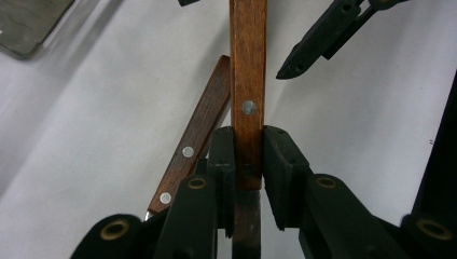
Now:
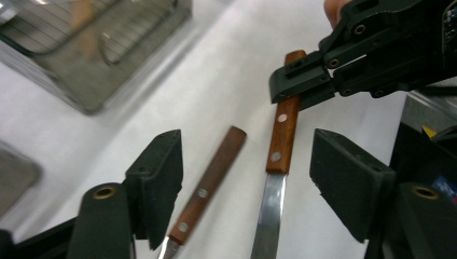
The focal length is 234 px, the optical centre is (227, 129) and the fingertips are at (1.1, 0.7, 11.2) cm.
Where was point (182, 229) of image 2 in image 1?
[163, 200]
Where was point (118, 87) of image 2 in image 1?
[60, 18]
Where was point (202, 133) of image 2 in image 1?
[184, 69]
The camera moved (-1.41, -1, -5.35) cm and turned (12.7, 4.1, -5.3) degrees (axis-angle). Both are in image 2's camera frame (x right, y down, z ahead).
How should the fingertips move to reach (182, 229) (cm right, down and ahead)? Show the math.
Same point in image 1: (163, 200)
Lens distortion: small
Corrected for the turn = (163, 200) rotated by (-12.7, -4.1, 5.3) degrees = (127, 256)
Shift in x = 127 - 182 = -55 px
Pixels from centre = 127 - 227 = -100 px
Depth = (focal length × move right - pixels from centre × move ahead) / shift = (234 × (-1.41) - (-100) × (-5.35)) / (-55) = (-329.94 - 535) / (-55) = -864.94 / (-55) = 15.7 cm
Right of the camera = (x - centre x) × depth / focal length = (182 - 227) × 15.7 / 234 = -3.0 cm
Down from the camera = (y - centre y) × depth / focal length = (229 - 129) × 15.7 / 234 = 6.7 cm
Offset = (right, down, depth) - fingertips = (-3.0, 6.7, 15.7) - (1.1, 0.7, 11.2) = (-4.1, 6.0, 4.5) cm
Between the fingers? no
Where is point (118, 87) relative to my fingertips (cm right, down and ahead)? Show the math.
Same point in image 1: (60, 18)
Lens distortion: small
Corrected for the turn = (60, 18) rotated by (-12.7, -4.1, 5.3) degrees = (57, 58)
Shift in x = 57 - 118 = -61 px
Pixels from centre = 57 - 227 = -170 px
Depth = (focal length × move right - pixels from centre × move ahead) / shift = (234 × (-1.41) - (-170) × (-5.35)) / (-61) = (-329.94 - 909.5) / (-61) = -1239.44 / (-61) = 20.3 cm
Right of the camera = (x - centre x) × depth / focal length = (118 - 227) × 20.3 / 234 = -9.5 cm
Down from the camera = (y - centre y) × depth / focal length = (87 - 129) × 20.3 / 234 = -3.6 cm
Offset = (right, down, depth) - fingertips = (-9.5, -3.6, 20.3) - (1.1, 0.7, 11.2) = (-10.6, -4.3, 9.1) cm
Between the fingers? no
